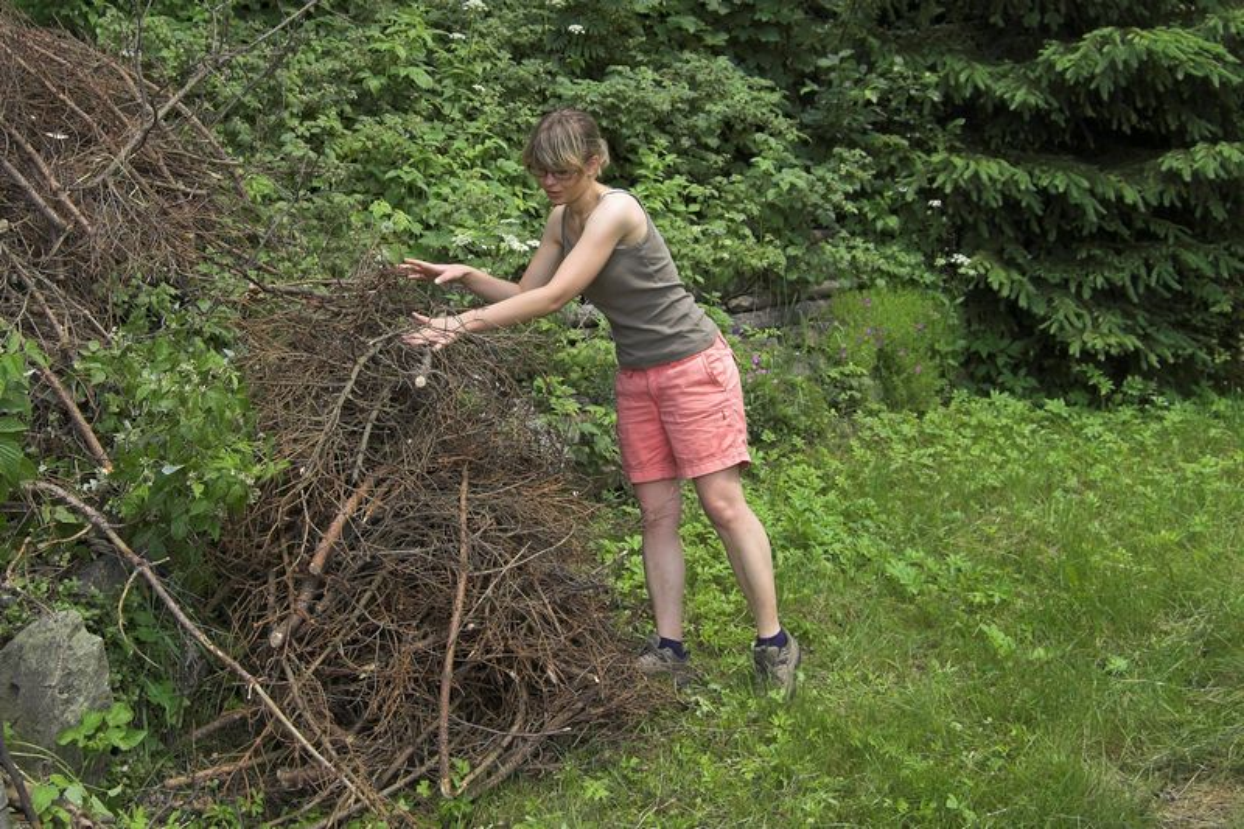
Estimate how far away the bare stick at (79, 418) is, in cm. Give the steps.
Edges: (42, 364), (110, 472)
True span: about 36.5 cm
Apparent span = sqrt((110 - 42)^2 + (472 - 364)^2) = 128 px
Focal length: about 1290 px
Distance = focal length * true span / apparent span = 1290 * 36.5 / 128 = 367.9 cm
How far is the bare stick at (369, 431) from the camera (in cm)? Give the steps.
Edges: (387, 386), (351, 482)
True span: about 30.4 cm
Apparent span = sqrt((387 - 351)^2 + (482 - 386)^2) = 103 px
Distance = focal length * true span / apparent span = 1290 * 30.4 / 103 = 380.7 cm
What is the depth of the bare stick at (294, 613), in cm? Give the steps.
Edges: (319, 576), (273, 648)
True span: about 23.5 cm
Apparent span = sqrt((319 - 273)^2 + (648 - 576)^2) = 85 px
Distance = focal length * true span / apparent span = 1290 * 23.5 / 85 = 356.6 cm
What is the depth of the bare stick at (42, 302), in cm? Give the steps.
Edges: (10, 255), (69, 347)
True span: about 33.7 cm
Apparent span = sqrt((69 - 10)^2 + (347 - 255)^2) = 109 px
Distance = focal length * true span / apparent span = 1290 * 33.7 / 109 = 398.8 cm
